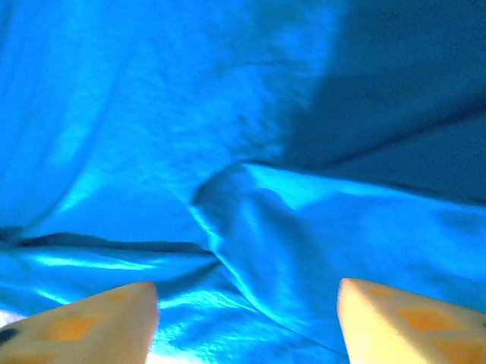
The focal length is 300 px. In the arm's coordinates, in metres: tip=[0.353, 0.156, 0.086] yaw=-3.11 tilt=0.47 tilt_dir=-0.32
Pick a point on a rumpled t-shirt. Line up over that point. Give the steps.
Rumpled t-shirt: pixel (228, 114)
Spot straight below the gripper: (301, 220)
Offset right in the image ≈ -0.041 m
Offset up in the image ≈ 0.051 m
Image right, in the arm's axes = (cos(yaw), sin(yaw)) = (cos(-3.11), sin(-3.11)) = (-1.000, -0.032)
Image up, in the arm's axes = (-sin(yaw), cos(yaw)) = (0.032, -1.000)
Move = offset right × image right + offset up × image up = -0.041 × (-1.000, -0.032) + 0.051 × (0.032, -1.000) = (0.043, -0.050) m
New position = tip + move = (0.353, 0.156) + (0.043, -0.050) = (0.396, 0.106) m
Length of the move = √(0.043² + (-0.050)²) = 0.066 m
Already lined up (within 0.02 m)? 0.066 ≥ 0.02, so no
